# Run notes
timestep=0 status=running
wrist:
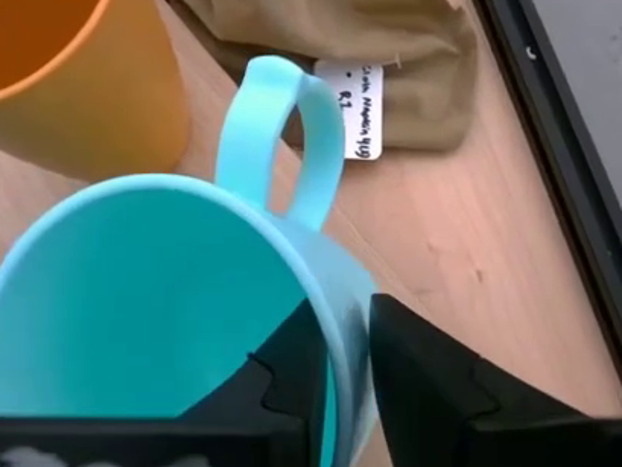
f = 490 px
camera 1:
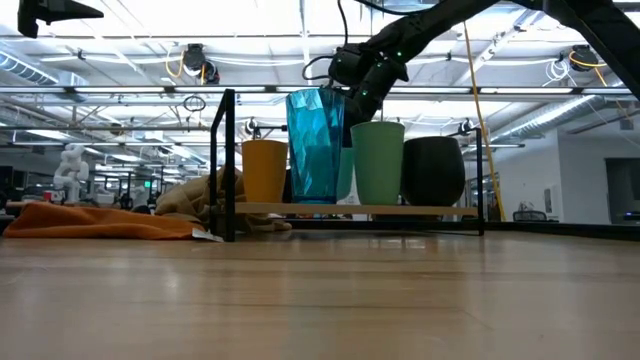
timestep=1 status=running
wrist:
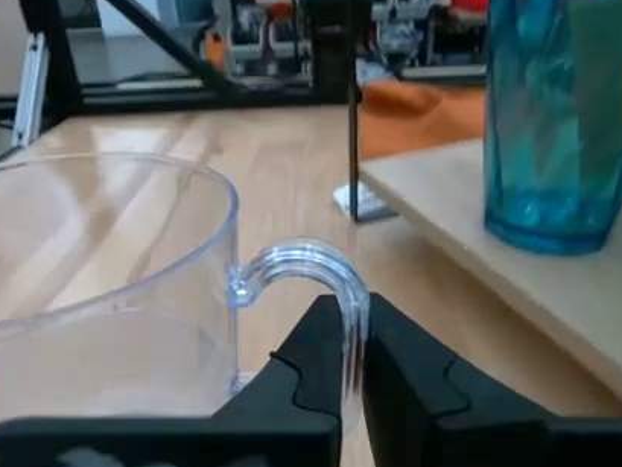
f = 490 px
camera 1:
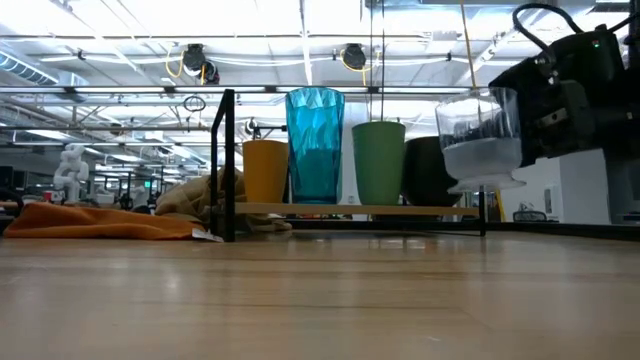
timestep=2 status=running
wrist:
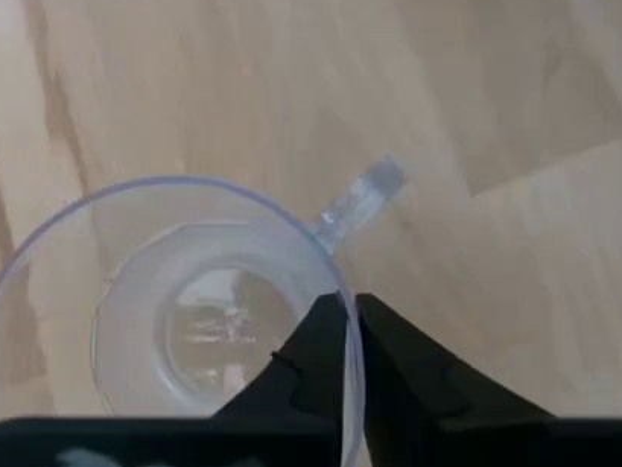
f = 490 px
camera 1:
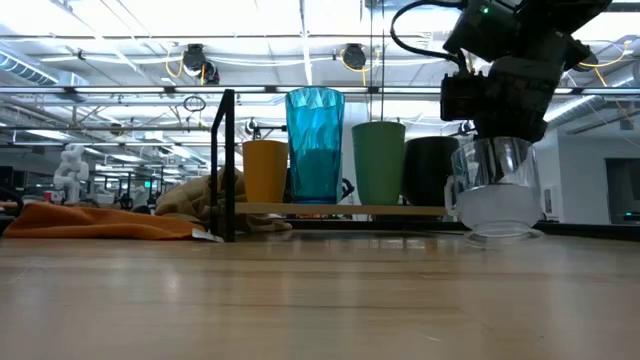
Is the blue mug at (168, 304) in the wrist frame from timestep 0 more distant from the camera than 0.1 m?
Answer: yes
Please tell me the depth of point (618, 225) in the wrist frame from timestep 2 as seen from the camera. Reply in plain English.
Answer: 0.147 m or so.
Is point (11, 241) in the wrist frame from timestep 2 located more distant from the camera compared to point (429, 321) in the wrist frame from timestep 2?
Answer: yes
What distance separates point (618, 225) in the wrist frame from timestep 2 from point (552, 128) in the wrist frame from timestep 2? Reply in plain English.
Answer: approx 0.035 m
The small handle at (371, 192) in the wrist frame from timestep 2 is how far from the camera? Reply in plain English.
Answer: 0.170 m, roughly.
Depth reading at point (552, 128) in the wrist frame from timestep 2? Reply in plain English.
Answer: Close to 0.154 m.
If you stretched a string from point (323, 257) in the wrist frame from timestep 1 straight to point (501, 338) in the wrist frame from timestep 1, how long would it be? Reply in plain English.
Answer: My estimate is 0.186 m.
